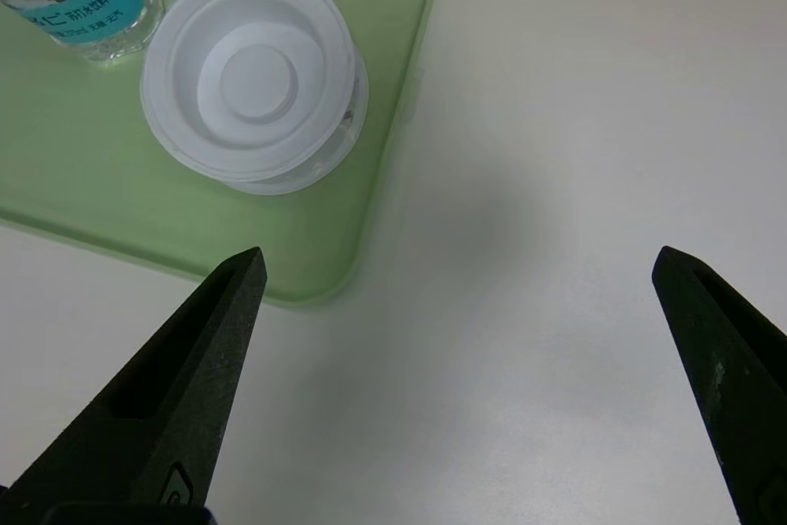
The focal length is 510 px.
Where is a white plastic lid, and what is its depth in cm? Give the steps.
Location: (250, 61)
Edge pixels: (141, 91), (351, 91)
Span in pixels = 351 - 141 = 210 px
True span: about 10.3 cm
Depth = focal length * true span / span in pixels = 510 * 10.3 / 210 = 25.0 cm
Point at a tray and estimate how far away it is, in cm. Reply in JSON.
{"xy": [34, 150], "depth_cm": 28.6}
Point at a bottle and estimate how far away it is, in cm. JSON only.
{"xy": [104, 28], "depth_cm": 25.5}
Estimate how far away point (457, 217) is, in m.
0.265
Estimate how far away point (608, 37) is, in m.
0.263
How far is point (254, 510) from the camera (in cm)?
26.6
